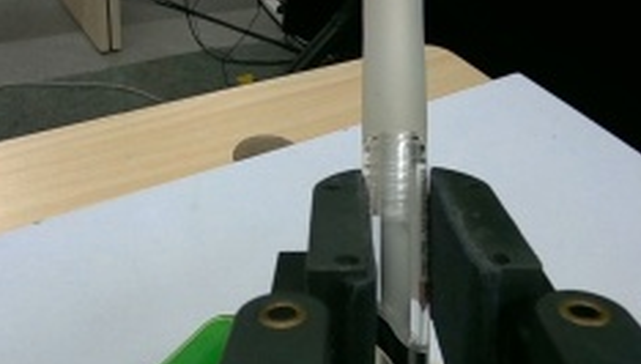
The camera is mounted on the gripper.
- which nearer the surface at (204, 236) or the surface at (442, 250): surface at (442, 250)
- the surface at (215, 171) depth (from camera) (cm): 35.7
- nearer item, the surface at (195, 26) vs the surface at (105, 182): surface at (105, 182)
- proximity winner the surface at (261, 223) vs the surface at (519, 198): surface at (261, 223)
